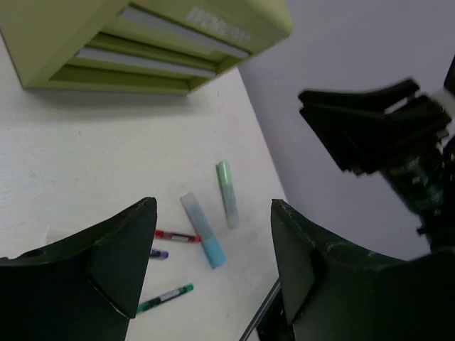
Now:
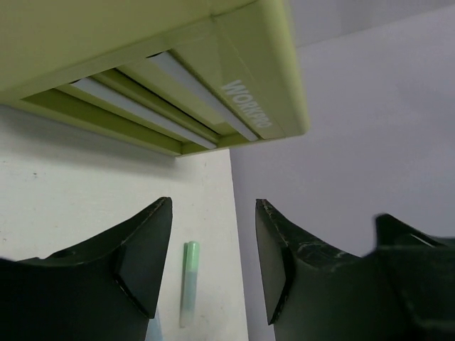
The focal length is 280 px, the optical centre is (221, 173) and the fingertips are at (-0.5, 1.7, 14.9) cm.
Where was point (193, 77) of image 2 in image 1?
[160, 18]
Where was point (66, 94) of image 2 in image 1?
[76, 66]
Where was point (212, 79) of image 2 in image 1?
[174, 13]
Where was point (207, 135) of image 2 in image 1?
[204, 66]
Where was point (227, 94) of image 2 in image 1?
[195, 22]
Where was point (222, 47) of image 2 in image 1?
out of view
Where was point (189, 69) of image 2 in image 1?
[153, 13]
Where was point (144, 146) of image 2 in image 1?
[155, 92]
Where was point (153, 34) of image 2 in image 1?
out of view
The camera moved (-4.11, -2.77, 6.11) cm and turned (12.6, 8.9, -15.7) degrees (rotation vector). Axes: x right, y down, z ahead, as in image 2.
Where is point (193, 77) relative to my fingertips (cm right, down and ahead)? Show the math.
Same point in image 1: (160, 18)
Lens distortion: small
Without the rotation = (160, 18) rotated by (-12.6, -8.9, 15.7) degrees = (156, 71)
Parallax in x = 156 − 193 = -37 px
Pixels from centre = 156 − 221 = -65 px
Depth = (focal length × move right − pixels from centre × move ahead) / parallax = (280 × (-4.11) − (-65) × 6.11) / (-37) = (-1150.8 − (-397.15)) / (-37) = -753.65 / (-37) = 20.4 cm
Right of the camera = (x − centre x) × depth / focal length = (193 − 221) × 20.4 / 280 = -2.0 cm
Down from the camera = (y − centre y) × depth / focal length = (77 − 173) × 20.4 / 280 = -7.0 cm
From the fingertips = (right, down, depth) − fingertips = (-2.0, -7.0, 20.4) − (-0.5, 1.7, 14.9) = (-1.5, -8.7, 5.5) cm
Between the fingers? no
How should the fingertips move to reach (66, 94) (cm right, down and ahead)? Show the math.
Same point in image 1: (76, 66)
Lens distortion: small
Without the rotation = (76, 66) rotated by (-12.6, -8.9, 15.7) degrees = (58, 85)
Parallax in y = 85 − 94 = -9 px, too small to triangulate
Depth by eye ≈ 23.2 cm
Right of the camera ≈ -13.0 cm
Down from the camera ≈ -6.6 cm
From the fingertips = (right, down, depth) − fingertips = (-13.0, -6.6, 23.2) − (-0.5, 1.7, 14.9) = (-12.5, -8.3, 8.3) cm
Between the fingers? no
